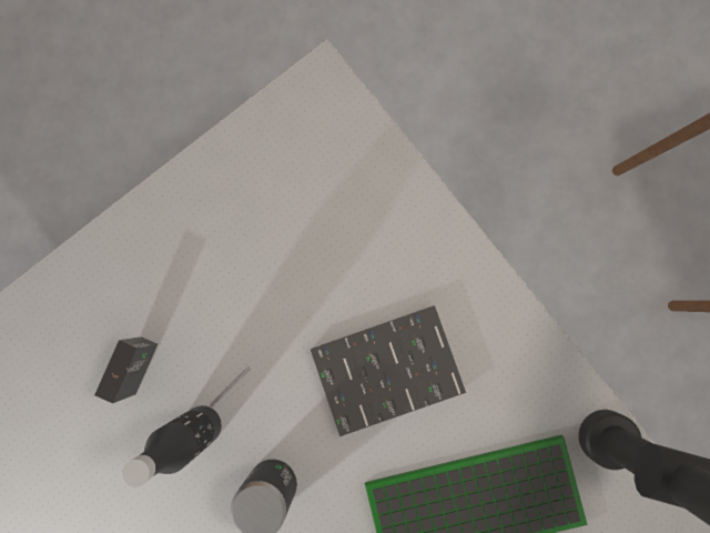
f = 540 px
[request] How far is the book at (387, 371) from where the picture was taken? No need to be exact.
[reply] 80 cm, roughly.
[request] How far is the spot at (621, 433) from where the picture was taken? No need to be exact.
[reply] 73 cm, roughly.
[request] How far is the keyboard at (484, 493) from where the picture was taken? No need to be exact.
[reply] 79 cm, roughly.
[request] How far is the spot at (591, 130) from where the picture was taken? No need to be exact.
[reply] 144 cm, roughly.
